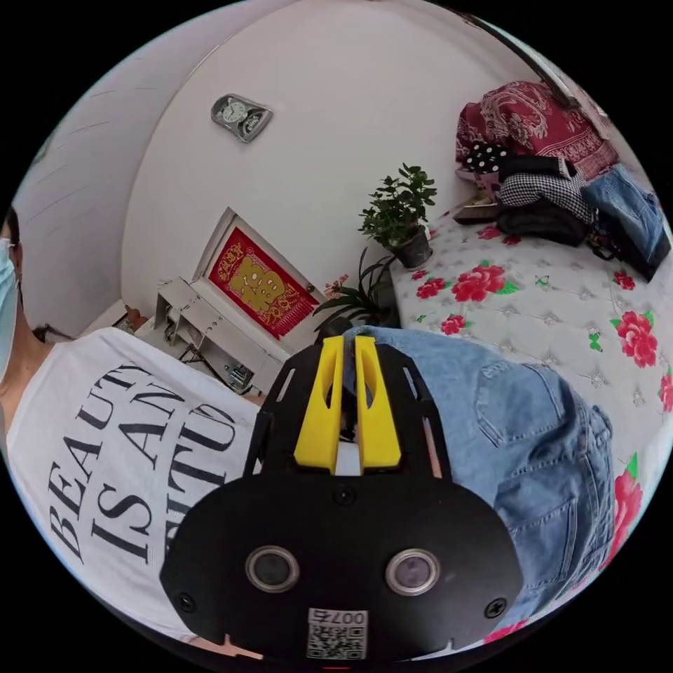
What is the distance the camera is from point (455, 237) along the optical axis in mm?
1135

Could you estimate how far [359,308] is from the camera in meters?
1.946

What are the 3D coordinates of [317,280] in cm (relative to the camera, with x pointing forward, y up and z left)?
(214.7, 73.4, 24.5)

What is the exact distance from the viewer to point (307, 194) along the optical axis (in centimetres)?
152.1

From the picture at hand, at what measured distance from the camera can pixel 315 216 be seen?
166.2 centimetres

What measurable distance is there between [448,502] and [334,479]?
3.5 cm

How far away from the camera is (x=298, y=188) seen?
1488mm

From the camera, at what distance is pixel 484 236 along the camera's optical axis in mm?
874

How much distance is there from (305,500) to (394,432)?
0.039 metres

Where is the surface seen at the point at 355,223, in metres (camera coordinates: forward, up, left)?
(1.652, 1.153, -0.151)

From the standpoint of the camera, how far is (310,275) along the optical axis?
211.8 centimetres

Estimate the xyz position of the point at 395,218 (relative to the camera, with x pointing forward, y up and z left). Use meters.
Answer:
(1.112, 0.836, -0.363)

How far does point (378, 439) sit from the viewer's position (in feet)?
0.215

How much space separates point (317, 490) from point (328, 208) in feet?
6.703

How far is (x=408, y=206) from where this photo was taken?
1.060m

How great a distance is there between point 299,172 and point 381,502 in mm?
2140

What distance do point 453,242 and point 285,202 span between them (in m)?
1.546
